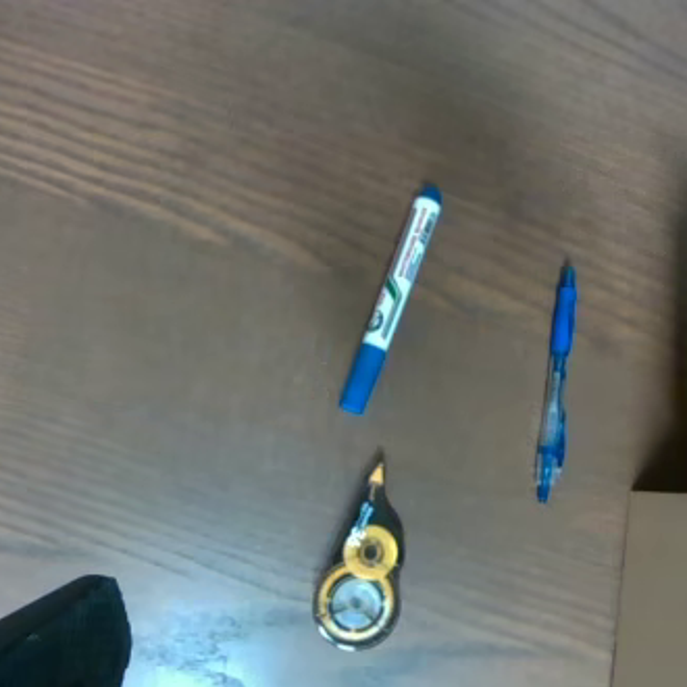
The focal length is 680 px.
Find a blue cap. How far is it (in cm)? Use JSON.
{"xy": [369, 363], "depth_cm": 37.9}
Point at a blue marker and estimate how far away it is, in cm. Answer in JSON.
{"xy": [392, 300], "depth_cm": 38.4}
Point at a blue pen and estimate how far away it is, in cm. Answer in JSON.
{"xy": [548, 461], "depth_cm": 39.6}
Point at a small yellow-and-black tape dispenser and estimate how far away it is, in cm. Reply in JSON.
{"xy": [354, 606], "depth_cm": 36.1}
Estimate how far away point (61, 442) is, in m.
0.355
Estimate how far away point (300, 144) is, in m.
0.399
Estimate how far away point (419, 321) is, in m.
0.397
